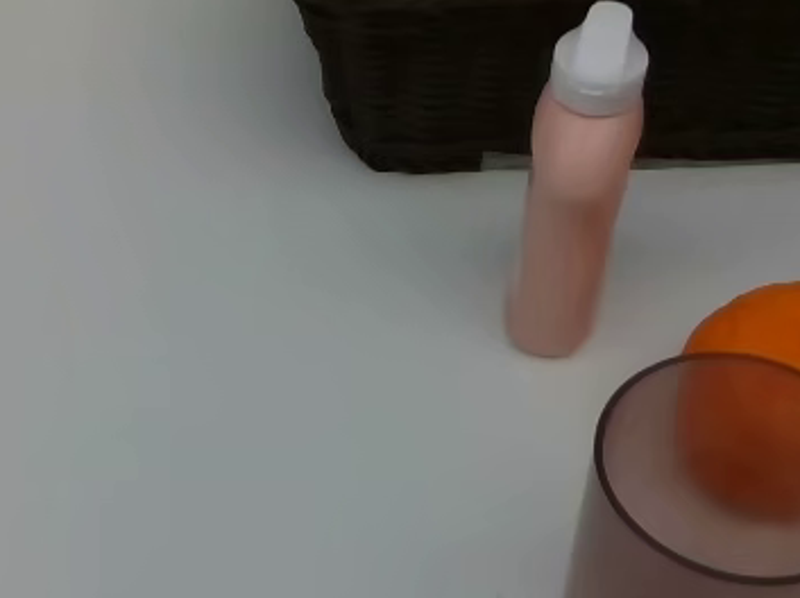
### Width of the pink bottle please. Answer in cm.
roughly 3.0 centimetres

